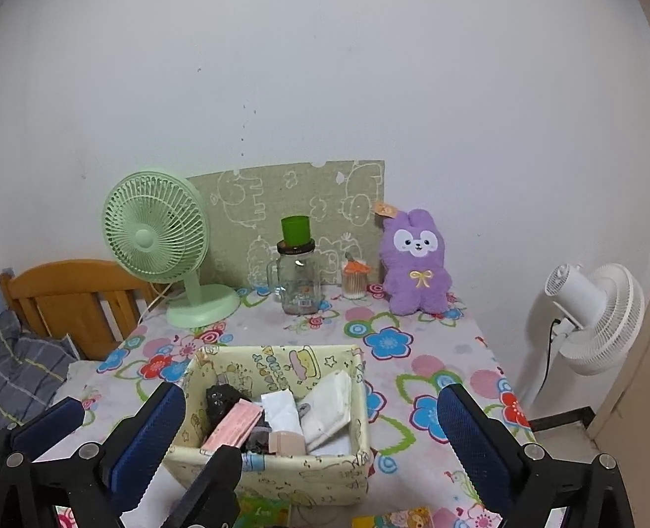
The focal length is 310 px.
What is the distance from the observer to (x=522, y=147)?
1.876ft

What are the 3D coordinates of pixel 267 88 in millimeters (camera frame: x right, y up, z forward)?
(-116, 379, 568)

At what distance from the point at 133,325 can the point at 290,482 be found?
778 mm

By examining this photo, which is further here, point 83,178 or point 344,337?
point 83,178

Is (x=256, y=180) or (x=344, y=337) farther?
(x=256, y=180)

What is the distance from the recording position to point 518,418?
305 millimetres

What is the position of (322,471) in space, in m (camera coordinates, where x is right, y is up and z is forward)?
(-0.001, -0.161, 0.198)

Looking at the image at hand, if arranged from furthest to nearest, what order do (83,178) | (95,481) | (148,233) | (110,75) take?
(83,178) > (110,75) > (148,233) > (95,481)

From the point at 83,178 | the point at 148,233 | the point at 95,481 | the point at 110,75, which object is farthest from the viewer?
the point at 83,178

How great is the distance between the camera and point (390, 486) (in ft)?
0.816

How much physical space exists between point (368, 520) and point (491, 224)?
25.90 inches

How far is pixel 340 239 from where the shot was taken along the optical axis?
0.686m

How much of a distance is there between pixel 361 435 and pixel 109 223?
0.527 meters

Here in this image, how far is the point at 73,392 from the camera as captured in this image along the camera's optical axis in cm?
48.1

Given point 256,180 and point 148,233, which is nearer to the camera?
point 148,233

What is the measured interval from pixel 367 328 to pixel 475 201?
388 millimetres

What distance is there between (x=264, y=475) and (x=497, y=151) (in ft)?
2.398

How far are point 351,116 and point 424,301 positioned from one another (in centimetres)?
40.1

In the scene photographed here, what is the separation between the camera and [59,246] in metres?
0.710

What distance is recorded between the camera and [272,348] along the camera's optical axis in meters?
0.336

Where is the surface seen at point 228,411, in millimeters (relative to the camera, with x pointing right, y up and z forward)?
(-111, -169, 309)

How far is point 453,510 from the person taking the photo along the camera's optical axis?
0.688ft

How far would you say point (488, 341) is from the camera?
756 mm
